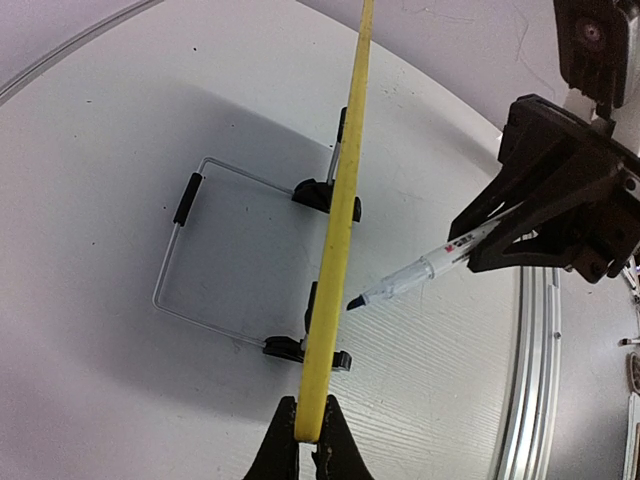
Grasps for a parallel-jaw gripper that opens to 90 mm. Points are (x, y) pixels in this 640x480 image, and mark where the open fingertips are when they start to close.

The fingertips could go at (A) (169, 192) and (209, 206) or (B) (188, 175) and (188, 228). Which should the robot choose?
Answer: A

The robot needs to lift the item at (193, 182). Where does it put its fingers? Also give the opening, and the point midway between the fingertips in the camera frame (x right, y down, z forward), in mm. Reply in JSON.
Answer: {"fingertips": [[172, 193], [205, 204]], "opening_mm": 34, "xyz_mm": [-116, -33, 305]}

